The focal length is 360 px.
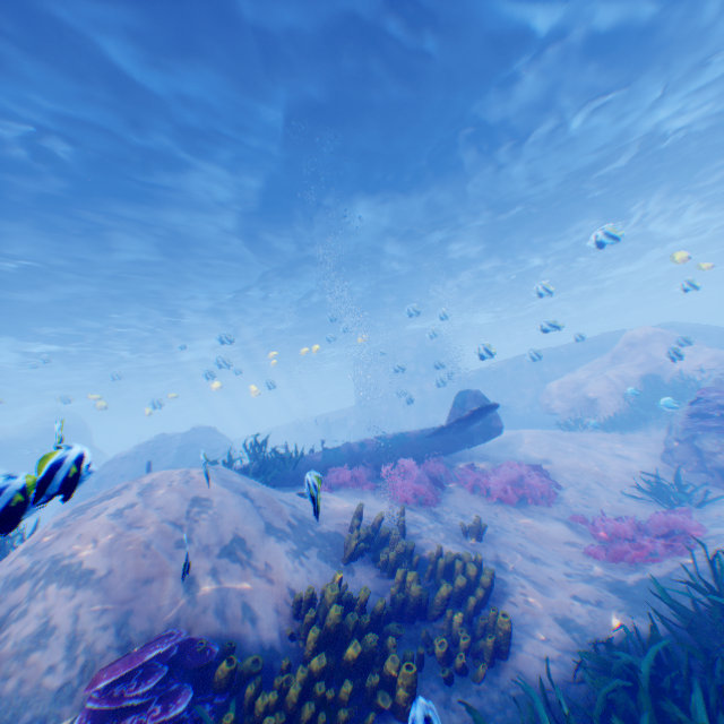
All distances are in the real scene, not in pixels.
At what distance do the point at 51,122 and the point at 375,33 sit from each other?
8281 millimetres

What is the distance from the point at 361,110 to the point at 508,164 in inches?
279

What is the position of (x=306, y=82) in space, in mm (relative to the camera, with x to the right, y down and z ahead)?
(-1453, -7263, 9391)

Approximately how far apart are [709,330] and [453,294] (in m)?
16.8

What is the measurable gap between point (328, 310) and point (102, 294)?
13887 millimetres

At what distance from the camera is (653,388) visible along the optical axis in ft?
53.9

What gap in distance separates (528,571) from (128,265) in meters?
18.1

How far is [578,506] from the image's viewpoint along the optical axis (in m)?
10.0

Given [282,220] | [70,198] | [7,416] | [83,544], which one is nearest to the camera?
[83,544]

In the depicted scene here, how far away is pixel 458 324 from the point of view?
1607 inches

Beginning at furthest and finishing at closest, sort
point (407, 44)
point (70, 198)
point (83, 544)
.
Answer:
point (70, 198) > point (407, 44) > point (83, 544)

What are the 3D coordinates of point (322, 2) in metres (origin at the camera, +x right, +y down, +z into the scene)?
(-0.84, -7.69, 7.75)

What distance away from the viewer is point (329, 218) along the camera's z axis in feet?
51.2

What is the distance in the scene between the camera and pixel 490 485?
10109mm

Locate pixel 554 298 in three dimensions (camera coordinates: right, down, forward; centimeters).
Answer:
(2036, -675, 3822)

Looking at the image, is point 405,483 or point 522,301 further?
point 522,301

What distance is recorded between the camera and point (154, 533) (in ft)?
17.1

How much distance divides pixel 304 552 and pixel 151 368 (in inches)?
1264

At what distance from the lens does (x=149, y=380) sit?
36.7m

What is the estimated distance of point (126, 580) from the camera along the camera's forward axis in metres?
4.56

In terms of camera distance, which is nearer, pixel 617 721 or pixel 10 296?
pixel 617 721

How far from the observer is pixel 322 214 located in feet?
49.8

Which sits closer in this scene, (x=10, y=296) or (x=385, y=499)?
(x=385, y=499)
